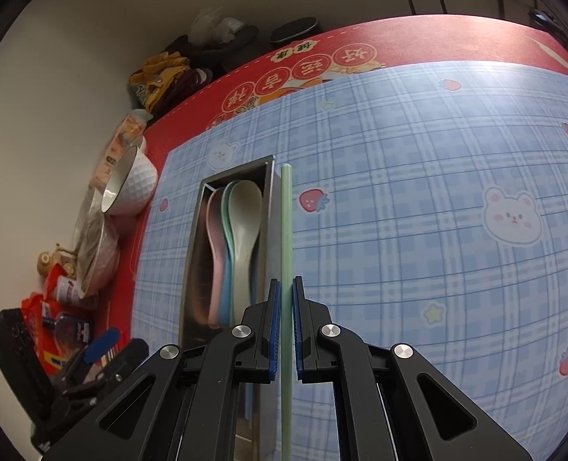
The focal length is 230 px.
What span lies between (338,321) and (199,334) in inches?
5.33

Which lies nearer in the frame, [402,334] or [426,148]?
[402,334]

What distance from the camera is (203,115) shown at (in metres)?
0.41

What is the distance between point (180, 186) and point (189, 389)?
33.9 centimetres

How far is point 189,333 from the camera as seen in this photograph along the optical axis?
0.19 metres

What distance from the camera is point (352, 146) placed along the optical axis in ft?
0.70

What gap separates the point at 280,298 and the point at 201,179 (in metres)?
0.26

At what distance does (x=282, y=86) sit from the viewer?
311mm

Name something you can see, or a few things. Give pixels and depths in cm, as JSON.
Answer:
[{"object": "steel utensil tray", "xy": [189, 253], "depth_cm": 21.4}, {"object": "green chopstick", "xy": [286, 223], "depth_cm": 14.1}]

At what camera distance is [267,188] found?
0.19 m

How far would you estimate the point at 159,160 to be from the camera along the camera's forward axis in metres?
0.43

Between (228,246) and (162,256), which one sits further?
(162,256)

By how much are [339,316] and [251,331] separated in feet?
0.36

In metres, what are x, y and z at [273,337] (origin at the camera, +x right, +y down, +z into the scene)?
(-0.004, 0.039, 0.078)

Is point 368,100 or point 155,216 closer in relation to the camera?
point 368,100

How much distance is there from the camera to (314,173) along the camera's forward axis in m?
0.23

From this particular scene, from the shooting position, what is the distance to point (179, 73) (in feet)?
1.95

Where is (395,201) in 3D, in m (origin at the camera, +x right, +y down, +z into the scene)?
(0.093, -0.024, 0.175)
